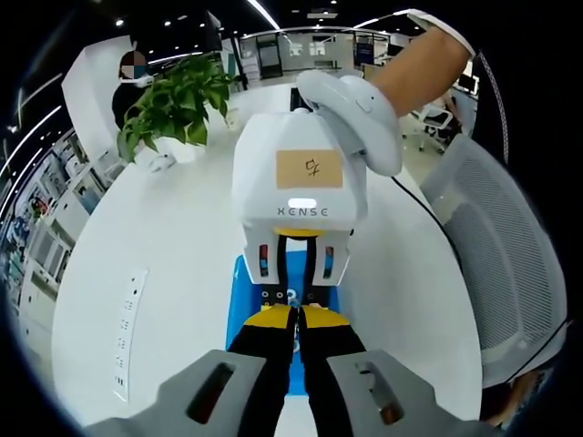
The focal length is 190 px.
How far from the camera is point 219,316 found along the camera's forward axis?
0.234 m

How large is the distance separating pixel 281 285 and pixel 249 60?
22.904 ft

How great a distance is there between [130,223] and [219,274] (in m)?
0.365

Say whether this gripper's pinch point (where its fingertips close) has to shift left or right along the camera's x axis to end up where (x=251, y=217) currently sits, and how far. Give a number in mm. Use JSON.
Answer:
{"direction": "left", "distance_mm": 21}

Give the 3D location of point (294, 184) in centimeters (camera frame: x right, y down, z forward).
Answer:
(0.0, -1.3, 7.1)

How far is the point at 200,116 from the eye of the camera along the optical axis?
1.396ft

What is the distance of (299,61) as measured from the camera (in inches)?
180.51

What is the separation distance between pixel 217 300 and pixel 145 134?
1.627ft

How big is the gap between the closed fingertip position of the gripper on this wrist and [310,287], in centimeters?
3.7

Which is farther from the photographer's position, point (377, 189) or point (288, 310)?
point (377, 189)

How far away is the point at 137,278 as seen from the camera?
0.278 metres

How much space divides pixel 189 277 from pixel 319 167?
30.3cm

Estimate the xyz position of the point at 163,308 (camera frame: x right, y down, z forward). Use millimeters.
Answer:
(-220, 149, 239)

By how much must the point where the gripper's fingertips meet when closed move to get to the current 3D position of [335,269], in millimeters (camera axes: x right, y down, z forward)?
(29, -18, 33)

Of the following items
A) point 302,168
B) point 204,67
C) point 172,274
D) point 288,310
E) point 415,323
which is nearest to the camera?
point 302,168

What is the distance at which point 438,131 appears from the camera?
1.712 metres

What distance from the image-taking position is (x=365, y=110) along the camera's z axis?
0.063 meters

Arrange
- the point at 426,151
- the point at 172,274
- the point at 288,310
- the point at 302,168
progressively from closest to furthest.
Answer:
the point at 302,168 < the point at 288,310 < the point at 172,274 < the point at 426,151

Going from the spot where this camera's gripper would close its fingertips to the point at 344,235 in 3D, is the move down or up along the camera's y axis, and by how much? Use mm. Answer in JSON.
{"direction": "up", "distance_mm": 46}

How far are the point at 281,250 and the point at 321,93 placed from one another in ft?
0.387

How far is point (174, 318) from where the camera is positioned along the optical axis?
22.9 centimetres

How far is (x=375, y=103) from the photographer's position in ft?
0.200

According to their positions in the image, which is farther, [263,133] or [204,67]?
[204,67]

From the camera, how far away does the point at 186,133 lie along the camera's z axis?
0.426 metres

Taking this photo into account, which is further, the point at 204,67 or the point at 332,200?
the point at 204,67

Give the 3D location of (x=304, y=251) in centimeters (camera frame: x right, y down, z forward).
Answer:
(1.1, 4.0, 23.4)

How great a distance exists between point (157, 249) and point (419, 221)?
1.704 ft
